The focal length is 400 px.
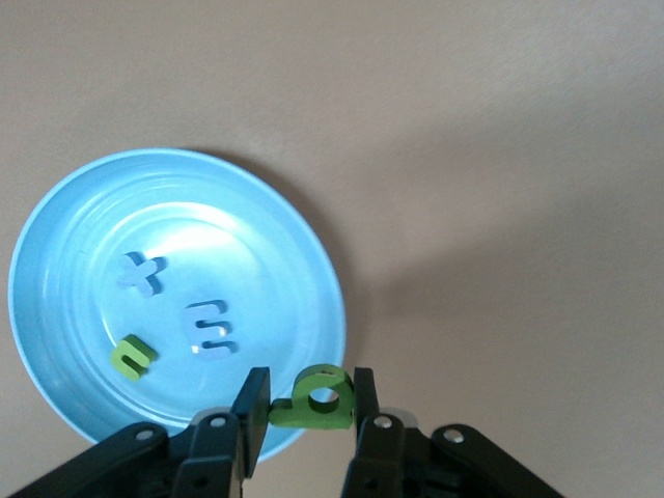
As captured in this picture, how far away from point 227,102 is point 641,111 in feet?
0.749

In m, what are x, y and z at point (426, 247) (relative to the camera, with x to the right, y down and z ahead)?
(0.054, -0.004, 0.239)

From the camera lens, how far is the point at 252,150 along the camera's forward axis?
0.768ft

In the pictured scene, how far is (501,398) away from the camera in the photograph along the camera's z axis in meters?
0.255

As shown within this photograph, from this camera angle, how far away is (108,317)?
0.258m

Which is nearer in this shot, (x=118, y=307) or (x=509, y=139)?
(x=509, y=139)

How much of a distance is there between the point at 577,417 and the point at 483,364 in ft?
0.233

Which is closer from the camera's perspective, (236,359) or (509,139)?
(509,139)

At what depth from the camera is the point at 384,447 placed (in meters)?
0.105

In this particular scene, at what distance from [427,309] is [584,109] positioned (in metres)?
0.141

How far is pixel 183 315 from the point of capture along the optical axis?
250 millimetres

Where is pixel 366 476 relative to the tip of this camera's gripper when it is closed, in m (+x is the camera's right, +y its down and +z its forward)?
(0.017, -0.014, -0.077)

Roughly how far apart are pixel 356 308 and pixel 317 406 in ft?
0.330

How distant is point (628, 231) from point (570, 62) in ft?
0.330

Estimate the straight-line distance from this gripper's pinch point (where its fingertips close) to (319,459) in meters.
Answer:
0.135

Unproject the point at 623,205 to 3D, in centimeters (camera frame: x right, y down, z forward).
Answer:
(16.4, -2.7, 22.7)

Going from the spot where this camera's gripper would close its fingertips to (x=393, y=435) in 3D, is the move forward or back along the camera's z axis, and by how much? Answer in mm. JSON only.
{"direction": "back", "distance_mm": 53}

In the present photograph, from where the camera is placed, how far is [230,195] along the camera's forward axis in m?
0.231

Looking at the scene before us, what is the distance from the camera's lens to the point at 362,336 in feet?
0.828

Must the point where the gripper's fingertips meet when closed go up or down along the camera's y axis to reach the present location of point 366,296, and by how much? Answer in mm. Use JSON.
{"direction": "up", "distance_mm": 36}

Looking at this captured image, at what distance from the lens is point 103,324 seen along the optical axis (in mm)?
259

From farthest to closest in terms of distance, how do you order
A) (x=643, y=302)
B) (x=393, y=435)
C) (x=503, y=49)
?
1. (x=643, y=302)
2. (x=503, y=49)
3. (x=393, y=435)

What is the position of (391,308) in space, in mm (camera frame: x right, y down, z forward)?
(35, 34, 247)

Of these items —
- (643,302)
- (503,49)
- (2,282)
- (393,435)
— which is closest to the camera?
(393,435)

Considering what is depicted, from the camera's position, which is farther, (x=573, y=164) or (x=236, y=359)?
(x=236, y=359)

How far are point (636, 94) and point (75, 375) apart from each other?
0.372m

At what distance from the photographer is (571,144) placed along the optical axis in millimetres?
222
